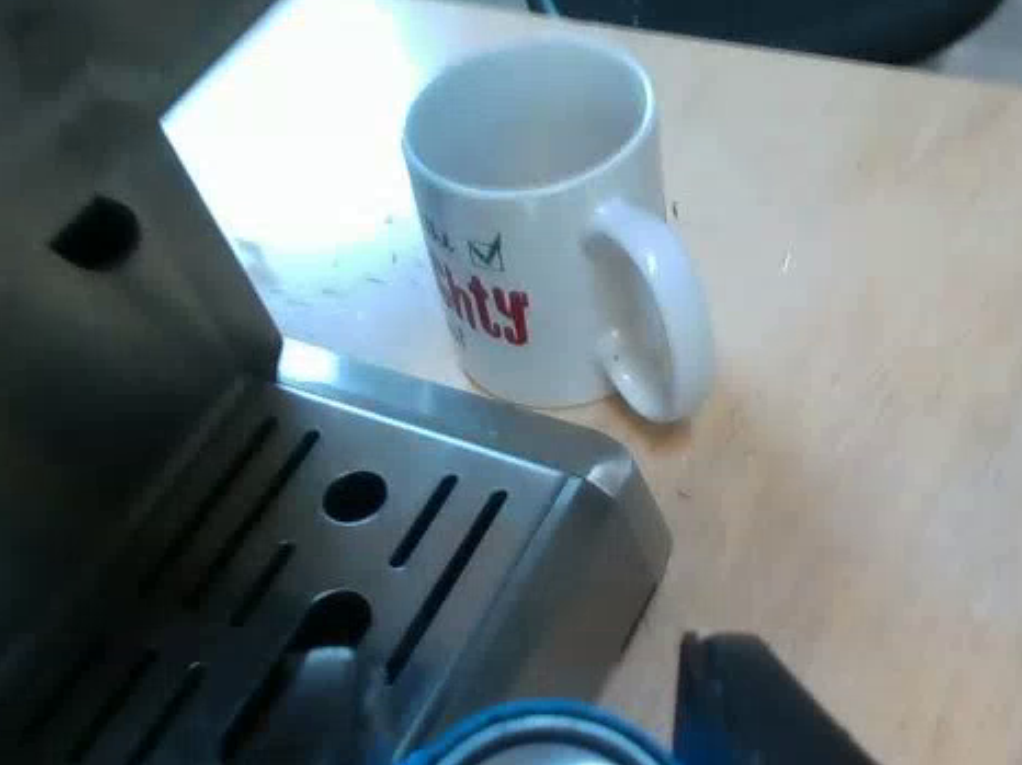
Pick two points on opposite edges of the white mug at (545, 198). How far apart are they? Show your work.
True size ≈ 12.0 cm
Opposite edges: (509, 45), (594, 399)
Size in the image = √((594 - 509)² + (399 - 45)²) = 364 px
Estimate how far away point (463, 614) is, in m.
0.339
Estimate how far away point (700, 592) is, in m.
0.401
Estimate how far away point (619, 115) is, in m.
0.432
